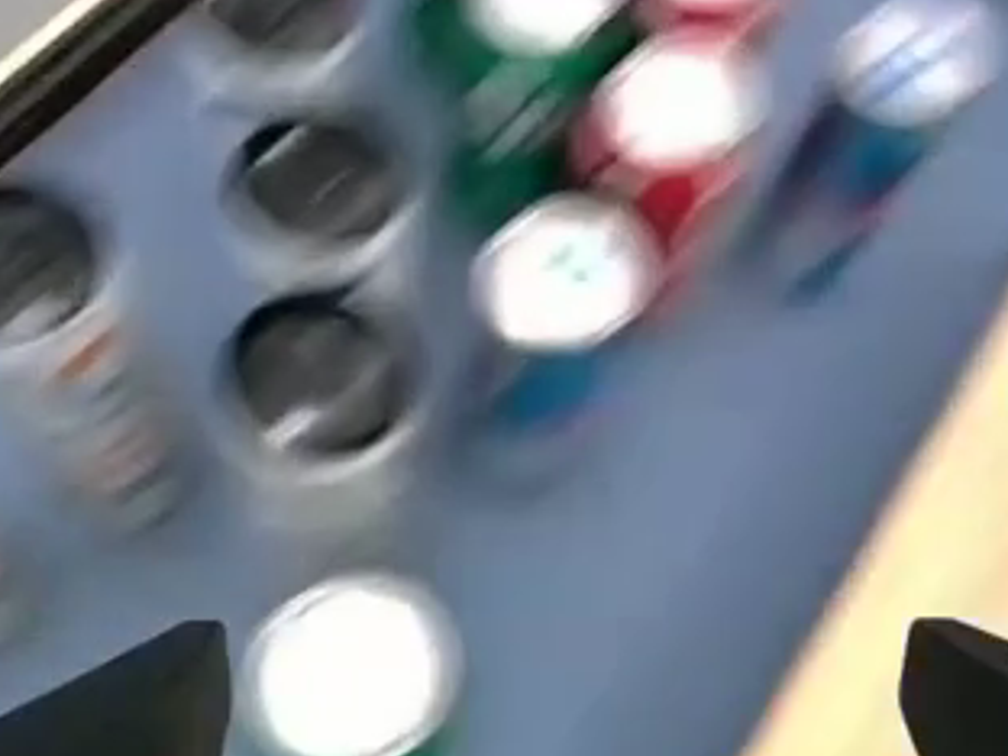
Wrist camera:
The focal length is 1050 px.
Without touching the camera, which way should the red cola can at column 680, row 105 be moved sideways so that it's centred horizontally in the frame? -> left
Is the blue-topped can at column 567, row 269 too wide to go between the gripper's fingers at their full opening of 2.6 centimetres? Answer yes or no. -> yes
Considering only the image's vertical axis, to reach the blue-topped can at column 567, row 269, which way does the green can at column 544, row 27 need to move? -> down
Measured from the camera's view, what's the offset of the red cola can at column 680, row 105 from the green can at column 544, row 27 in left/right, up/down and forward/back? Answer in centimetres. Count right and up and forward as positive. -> +4.8, -3.3, -1.1
